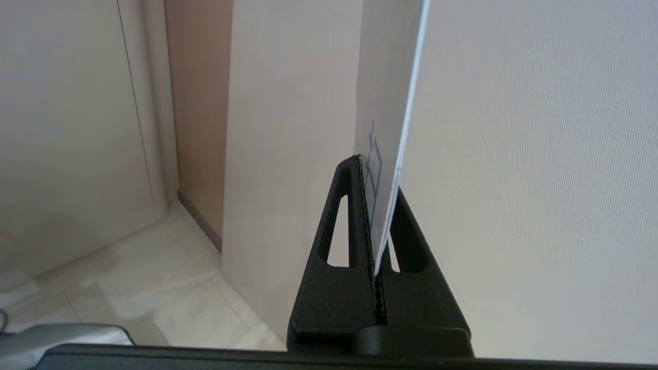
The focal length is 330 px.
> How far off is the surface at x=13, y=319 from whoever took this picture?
It's about 83.5cm away.
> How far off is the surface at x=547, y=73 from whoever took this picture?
It's about 22.5cm away.
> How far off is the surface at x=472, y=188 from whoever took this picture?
It's about 30.5cm away.
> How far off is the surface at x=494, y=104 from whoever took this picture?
It's about 25.8cm away.
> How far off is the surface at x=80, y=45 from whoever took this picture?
It's about 60.9cm away.
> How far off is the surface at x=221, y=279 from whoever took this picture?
It's about 97.1cm away.
